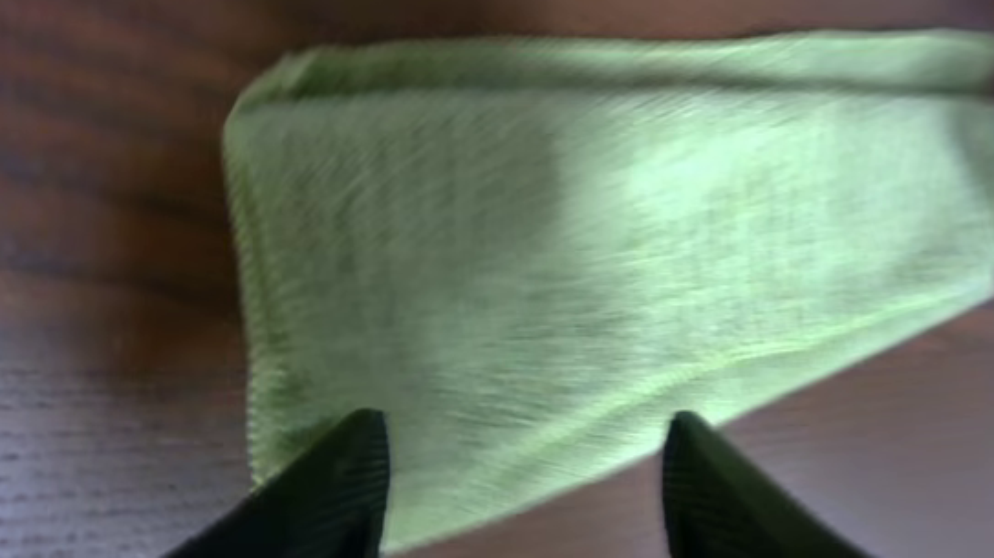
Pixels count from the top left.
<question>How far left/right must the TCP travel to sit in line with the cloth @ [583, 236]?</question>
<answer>1.8 centimeters right</answer>
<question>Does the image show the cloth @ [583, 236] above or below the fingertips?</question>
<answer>Above</answer>
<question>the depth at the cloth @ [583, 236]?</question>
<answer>Around 16.5 centimeters</answer>
